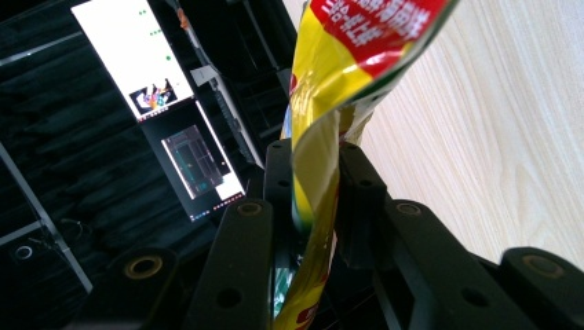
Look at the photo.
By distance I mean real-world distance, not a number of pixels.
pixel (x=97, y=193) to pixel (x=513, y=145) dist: 2.4 meters
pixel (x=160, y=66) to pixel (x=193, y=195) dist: 0.8 meters
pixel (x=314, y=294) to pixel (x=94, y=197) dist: 2.4 meters
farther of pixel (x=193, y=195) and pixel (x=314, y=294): Pixel (x=193, y=195)
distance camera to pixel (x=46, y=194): 2.0 meters
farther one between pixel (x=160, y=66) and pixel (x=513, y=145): Pixel (x=160, y=66)
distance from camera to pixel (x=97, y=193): 2.0 meters
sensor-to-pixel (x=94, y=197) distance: 2.0 meters
